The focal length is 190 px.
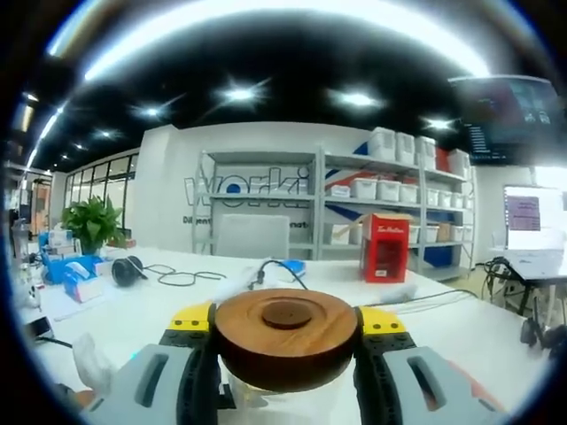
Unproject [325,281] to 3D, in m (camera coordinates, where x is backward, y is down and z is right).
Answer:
(-0.681, 0.240, 0.127)

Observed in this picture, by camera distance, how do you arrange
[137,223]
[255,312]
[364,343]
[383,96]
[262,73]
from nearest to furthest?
[364,343] → [255,312] → [262,73] → [383,96] → [137,223]

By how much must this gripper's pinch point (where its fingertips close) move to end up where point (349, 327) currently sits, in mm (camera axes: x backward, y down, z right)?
(51, -3, 16)

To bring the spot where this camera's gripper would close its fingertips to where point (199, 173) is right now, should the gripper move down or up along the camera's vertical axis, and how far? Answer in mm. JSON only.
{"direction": "up", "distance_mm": 618}

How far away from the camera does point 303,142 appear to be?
106.15 inches

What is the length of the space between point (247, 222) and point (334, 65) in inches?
80.68

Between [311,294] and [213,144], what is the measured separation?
3.092 m

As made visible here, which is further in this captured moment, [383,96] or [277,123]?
[277,123]

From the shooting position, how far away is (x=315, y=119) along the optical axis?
9.100ft

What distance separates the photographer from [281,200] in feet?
8.545

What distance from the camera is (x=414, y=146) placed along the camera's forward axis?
2171 millimetres

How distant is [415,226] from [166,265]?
2608 mm

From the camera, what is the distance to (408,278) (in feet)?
2.109

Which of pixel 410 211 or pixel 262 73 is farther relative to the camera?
pixel 410 211

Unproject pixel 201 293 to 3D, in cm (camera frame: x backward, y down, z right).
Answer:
(-48.1, 22.5, -27.1)

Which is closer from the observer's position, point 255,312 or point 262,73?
point 255,312

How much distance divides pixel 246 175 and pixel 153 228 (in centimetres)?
173.0

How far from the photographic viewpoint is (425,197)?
2.099 meters

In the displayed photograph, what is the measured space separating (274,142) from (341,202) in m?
1.386

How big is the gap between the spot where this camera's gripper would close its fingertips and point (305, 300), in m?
0.027

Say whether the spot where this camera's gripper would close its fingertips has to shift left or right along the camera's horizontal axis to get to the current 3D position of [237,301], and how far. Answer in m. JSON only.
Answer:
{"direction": "left", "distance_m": 0.042}

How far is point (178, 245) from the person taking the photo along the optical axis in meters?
2.577

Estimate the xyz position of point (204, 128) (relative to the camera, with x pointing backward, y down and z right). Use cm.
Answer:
(-264.4, -150.9, -148.0)

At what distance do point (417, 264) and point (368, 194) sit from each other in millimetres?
1216

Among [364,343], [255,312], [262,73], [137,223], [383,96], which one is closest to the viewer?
[364,343]

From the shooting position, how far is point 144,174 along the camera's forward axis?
2.348 meters

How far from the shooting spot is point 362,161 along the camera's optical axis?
2.248m
